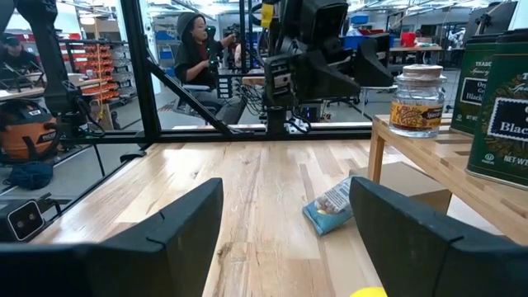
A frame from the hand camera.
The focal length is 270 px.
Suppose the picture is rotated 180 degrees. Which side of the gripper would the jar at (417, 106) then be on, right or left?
left
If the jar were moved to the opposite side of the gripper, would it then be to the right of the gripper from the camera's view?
no
